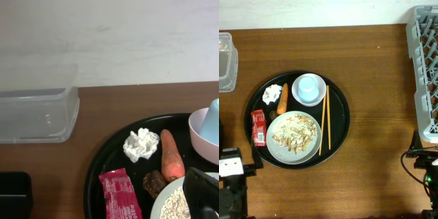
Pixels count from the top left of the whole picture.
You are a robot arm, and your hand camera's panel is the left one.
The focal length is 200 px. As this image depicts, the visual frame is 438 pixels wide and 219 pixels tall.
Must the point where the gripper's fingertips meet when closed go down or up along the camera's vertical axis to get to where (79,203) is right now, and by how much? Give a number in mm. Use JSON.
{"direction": "down", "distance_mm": 97}

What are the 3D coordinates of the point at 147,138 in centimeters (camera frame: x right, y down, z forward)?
(6.6, 5.2, 36.6)

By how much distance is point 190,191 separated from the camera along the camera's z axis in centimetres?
9.4

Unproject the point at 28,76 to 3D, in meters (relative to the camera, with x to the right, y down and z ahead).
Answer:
(-0.262, -0.107, 0.613)

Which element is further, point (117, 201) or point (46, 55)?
point (46, 55)

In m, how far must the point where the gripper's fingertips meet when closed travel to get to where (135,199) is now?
0.187

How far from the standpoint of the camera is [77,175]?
31.4cm

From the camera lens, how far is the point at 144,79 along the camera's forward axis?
615 millimetres

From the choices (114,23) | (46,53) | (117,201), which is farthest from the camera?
(46,53)

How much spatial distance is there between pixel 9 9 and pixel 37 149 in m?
0.406

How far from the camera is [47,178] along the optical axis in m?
0.310

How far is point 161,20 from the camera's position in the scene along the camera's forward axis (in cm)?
53.3

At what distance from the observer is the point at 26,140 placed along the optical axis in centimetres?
39.2

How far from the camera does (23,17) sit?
52.8cm

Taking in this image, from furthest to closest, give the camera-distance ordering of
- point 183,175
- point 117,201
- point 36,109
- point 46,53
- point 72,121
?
point 46,53 → point 72,121 → point 36,109 → point 183,175 → point 117,201

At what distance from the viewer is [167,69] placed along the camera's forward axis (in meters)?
0.597

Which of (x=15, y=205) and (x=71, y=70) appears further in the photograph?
(x=71, y=70)

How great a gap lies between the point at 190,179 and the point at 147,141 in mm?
270

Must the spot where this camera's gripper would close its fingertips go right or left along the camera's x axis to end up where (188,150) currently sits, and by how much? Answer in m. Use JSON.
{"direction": "right", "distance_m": 0.145}

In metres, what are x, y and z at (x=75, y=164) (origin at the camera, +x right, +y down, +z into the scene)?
(-0.059, 0.095, 0.336)

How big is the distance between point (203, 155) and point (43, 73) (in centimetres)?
48.9

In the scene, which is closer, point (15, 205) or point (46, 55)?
point (15, 205)

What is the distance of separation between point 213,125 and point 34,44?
502 millimetres

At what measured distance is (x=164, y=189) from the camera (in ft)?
0.863

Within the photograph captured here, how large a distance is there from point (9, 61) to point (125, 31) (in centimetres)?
36.1

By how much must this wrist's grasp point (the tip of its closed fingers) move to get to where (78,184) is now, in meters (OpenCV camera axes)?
(-0.038, 0.081, 0.205)

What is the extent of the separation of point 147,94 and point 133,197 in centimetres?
34.5
